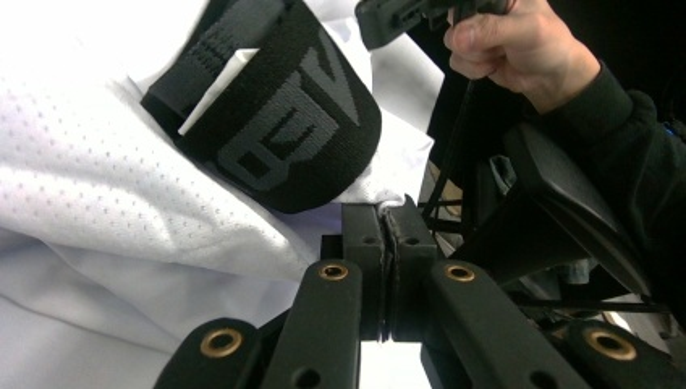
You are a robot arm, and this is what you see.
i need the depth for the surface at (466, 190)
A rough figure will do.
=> It's 107 cm away.
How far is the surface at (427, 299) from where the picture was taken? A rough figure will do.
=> 7 cm, roughly.
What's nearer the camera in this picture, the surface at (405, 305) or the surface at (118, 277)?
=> The surface at (405, 305) sits closer.
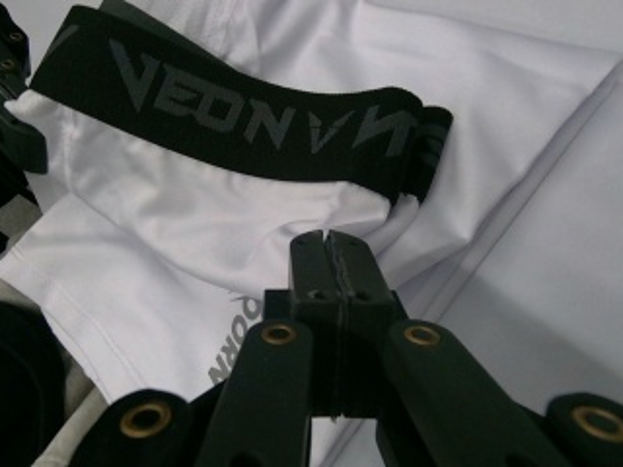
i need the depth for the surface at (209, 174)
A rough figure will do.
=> It's 16 cm away.
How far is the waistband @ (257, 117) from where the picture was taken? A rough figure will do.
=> 15 cm, roughly.
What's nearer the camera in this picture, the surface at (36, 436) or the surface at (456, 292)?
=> The surface at (456, 292) sits closer.
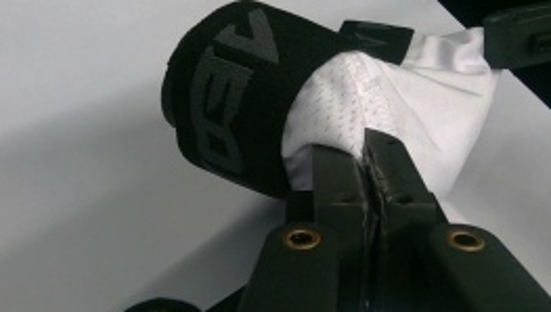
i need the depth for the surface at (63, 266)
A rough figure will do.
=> It's 18 cm away.
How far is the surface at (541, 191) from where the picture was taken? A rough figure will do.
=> 33 cm, roughly.
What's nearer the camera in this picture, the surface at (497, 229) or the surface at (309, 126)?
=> The surface at (309, 126) sits closer.
